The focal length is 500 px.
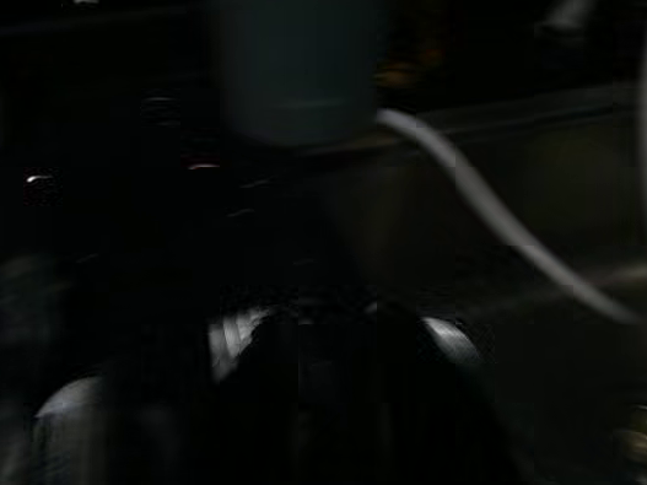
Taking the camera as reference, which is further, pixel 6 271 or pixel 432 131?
pixel 432 131

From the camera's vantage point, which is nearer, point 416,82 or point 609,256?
point 416,82

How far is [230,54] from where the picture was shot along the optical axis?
287 mm

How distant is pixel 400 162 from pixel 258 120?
0.370ft

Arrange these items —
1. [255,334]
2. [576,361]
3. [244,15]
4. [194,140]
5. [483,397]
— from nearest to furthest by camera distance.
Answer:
[483,397], [255,334], [244,15], [194,140], [576,361]

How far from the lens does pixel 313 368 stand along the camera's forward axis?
0.113m

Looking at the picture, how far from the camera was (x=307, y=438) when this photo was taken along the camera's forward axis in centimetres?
9.5

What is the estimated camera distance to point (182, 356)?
128 millimetres

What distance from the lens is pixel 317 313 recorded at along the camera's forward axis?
135mm

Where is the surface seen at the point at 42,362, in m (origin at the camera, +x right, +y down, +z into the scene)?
(-0.107, 0.046, 0.185)

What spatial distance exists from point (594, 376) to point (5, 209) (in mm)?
474

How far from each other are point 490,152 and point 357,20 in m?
0.172

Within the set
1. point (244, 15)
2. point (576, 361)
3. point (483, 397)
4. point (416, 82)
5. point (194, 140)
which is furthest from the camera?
point (576, 361)

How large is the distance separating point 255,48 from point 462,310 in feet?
1.016

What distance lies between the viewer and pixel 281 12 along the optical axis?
257mm

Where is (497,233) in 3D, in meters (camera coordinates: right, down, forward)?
(0.140, -0.007, 0.405)

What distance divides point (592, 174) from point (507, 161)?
94mm

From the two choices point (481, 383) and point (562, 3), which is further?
point (562, 3)

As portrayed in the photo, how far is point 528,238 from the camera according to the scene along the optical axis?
15.08 inches

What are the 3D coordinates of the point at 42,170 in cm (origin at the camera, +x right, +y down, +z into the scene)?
(-17.5, -4.5, 30.0)

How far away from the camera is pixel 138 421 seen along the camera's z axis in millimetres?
113

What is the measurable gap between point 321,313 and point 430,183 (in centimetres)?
26.1

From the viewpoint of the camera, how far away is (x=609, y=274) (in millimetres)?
503
